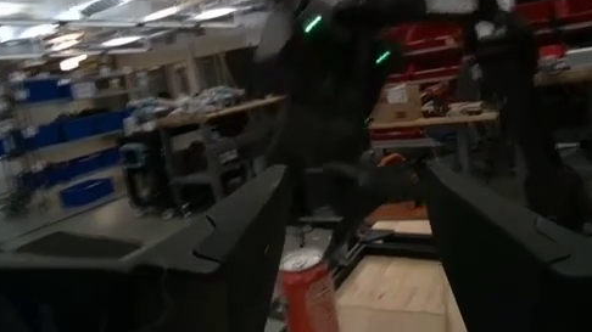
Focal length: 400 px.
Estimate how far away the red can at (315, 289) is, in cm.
47.8
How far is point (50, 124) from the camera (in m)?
4.36
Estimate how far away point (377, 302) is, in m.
0.65
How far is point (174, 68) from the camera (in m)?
5.28
